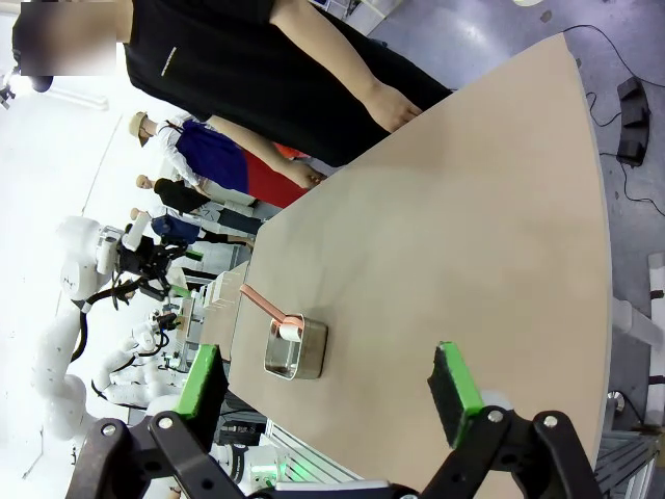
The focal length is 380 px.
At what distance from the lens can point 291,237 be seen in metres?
1.019

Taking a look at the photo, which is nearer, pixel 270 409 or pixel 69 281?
pixel 69 281

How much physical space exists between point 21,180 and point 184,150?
304.8 centimetres

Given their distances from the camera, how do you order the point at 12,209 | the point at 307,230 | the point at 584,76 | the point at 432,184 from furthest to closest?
the point at 12,209
the point at 584,76
the point at 307,230
the point at 432,184

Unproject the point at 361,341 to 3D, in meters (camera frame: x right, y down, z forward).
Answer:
(0.043, 0.137, 0.597)

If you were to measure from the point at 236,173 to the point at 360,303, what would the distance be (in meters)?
2.067

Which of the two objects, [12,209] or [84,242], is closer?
[84,242]

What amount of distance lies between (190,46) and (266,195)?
1994mm

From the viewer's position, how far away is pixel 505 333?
365 mm

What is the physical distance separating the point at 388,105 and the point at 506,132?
270 mm

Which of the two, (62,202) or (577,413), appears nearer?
(577,413)

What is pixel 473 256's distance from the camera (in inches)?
17.27

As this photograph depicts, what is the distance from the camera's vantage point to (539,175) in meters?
0.373

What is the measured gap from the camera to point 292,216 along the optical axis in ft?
3.496

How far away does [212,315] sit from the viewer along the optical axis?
2.384m

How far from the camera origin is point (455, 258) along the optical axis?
46.4 cm

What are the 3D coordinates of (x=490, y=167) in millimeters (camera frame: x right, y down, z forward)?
(200, -114, 444)

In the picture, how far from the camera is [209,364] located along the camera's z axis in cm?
12.1

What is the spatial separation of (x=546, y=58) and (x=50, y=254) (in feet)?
15.860

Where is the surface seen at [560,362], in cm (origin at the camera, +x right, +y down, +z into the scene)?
(21.1, 9.9, 29.8)

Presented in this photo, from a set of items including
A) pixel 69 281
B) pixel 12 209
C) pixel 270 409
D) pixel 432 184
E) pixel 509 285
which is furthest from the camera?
pixel 12 209

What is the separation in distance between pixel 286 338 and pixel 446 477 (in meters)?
0.715

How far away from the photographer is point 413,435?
1.420 feet
